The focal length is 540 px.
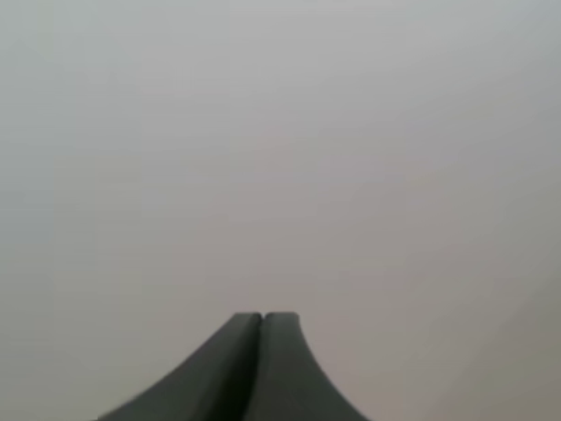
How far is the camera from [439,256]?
0.480 metres

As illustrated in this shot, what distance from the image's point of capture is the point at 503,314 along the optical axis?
1.563ft

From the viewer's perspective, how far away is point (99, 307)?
520 mm

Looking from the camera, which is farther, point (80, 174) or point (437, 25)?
point (80, 174)

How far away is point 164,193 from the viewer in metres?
0.503

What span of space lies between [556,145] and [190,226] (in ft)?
1.116

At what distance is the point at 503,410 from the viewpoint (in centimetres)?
48.3

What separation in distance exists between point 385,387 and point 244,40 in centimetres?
34.4

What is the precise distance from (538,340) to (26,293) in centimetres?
48.4

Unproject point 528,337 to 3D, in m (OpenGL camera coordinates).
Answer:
(0.230, -0.118, -0.475)

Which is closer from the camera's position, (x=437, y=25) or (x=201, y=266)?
(x=437, y=25)

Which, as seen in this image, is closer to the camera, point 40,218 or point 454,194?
point 454,194

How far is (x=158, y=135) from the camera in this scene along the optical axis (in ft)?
1.636

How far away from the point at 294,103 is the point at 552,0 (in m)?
0.244

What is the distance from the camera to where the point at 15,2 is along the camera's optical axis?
0.498m

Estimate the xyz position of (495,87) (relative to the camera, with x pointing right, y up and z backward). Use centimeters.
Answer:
(19.1, 11.0, -46.2)

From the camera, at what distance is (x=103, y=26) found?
494 millimetres

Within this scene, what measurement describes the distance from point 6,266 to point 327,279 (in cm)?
30.3

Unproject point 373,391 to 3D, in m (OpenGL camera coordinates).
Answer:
(0.088, -0.171, -0.496)

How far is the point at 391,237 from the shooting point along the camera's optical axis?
0.483 metres

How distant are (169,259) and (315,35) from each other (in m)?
0.244
